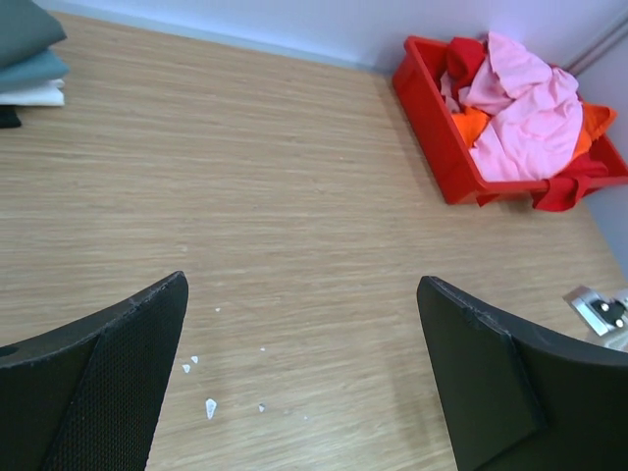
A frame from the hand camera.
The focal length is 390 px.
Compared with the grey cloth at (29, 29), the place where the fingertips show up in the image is lower.
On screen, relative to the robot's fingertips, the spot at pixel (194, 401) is lower.
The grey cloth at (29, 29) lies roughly 37.5 centimetres from the fingertips.
